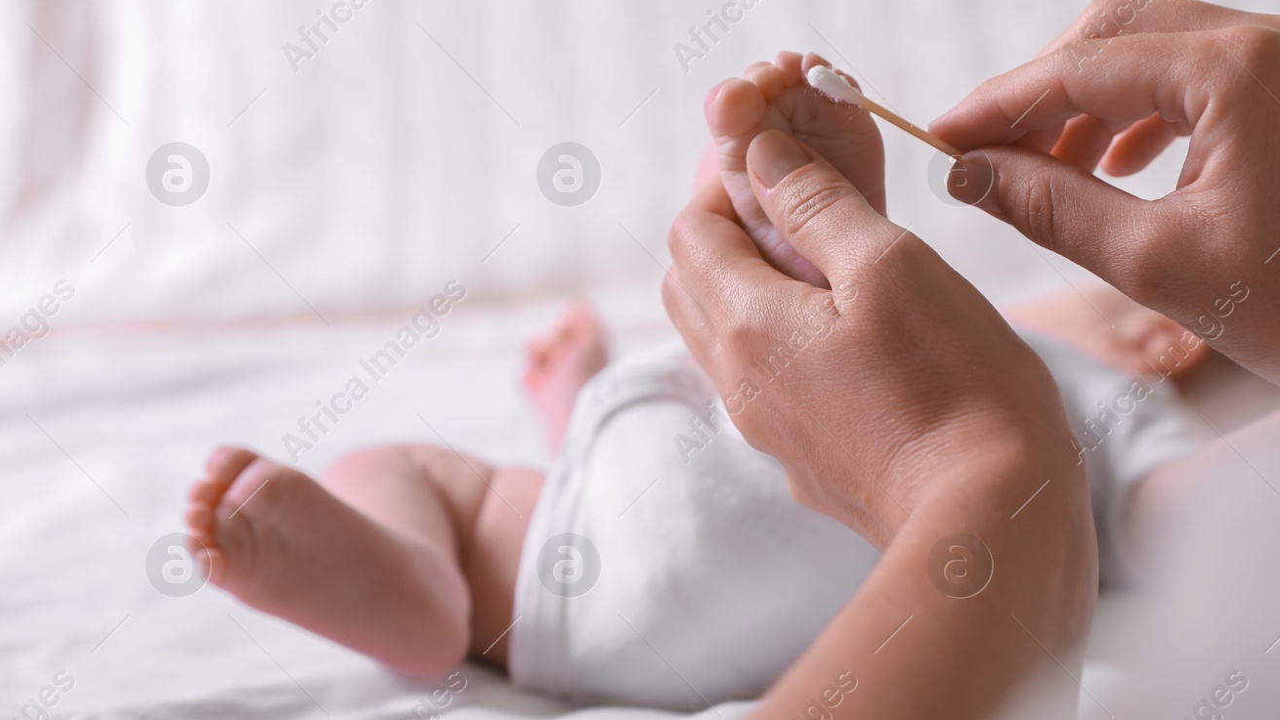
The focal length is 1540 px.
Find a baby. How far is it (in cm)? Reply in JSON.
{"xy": [639, 490], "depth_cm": 43.6}
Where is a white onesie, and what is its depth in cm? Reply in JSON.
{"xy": [730, 534], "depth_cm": 42.1}
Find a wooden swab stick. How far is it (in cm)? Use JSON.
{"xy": [869, 105], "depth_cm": 36.3}
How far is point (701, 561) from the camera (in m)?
0.42
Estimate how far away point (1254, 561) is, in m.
0.30
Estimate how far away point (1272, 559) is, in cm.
30.3
